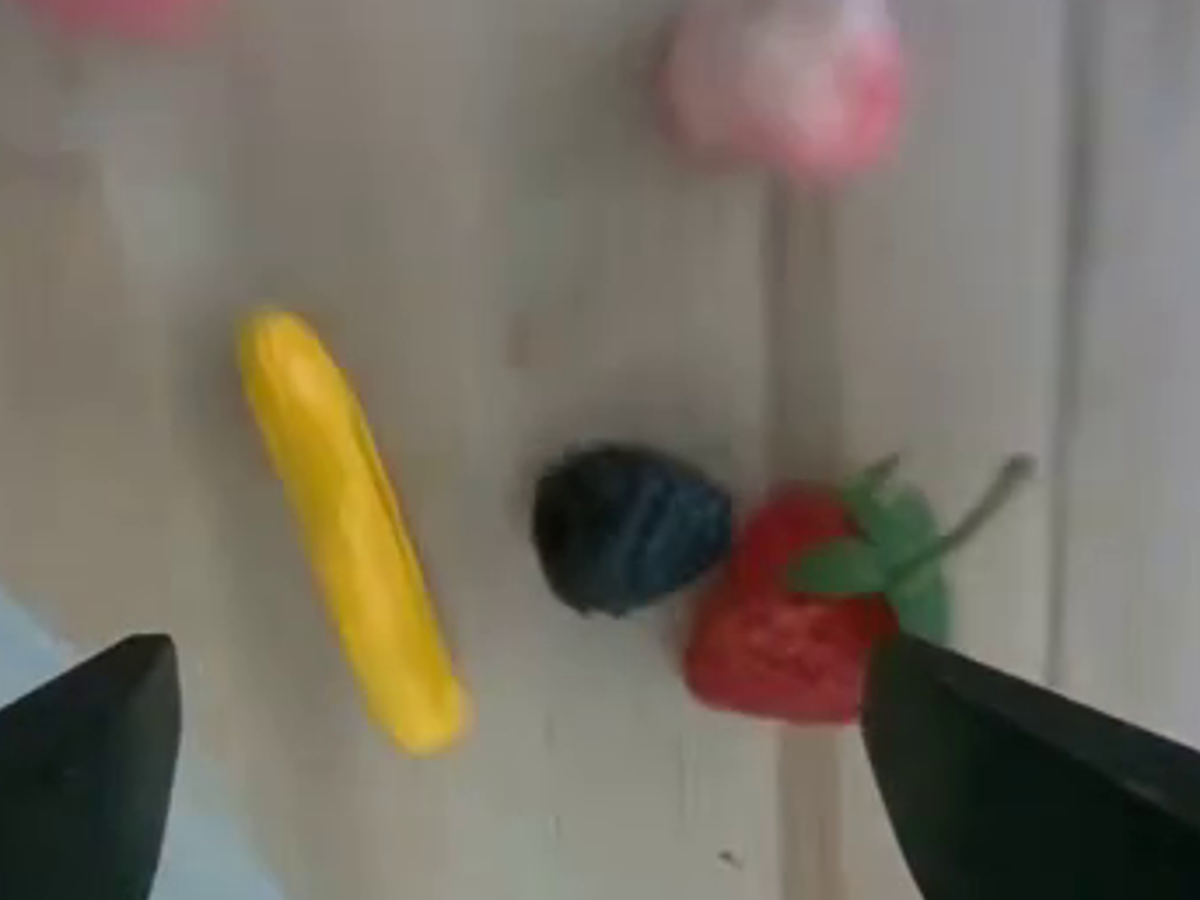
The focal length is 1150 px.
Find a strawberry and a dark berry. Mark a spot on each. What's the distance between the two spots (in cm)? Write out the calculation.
Strawberry: at (802, 607), depth ~ 16.2 cm
Dark berry: at (634, 530), depth ~ 15.9 cm
Offset in the image plane ~ 2.7 cm
Depth offset = 16.2 - 15.9 = 0.3 cm
Straight-line distance = sqrt(offset in the image plane**2 + depth offset**2) = sqrt(2.7**2 + 0.3**2) = 2.7 cm
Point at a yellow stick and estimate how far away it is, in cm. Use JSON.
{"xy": [351, 576], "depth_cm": 16.6}
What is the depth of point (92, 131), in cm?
15.0
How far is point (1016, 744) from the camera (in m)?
0.09
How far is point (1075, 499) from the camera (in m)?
0.17
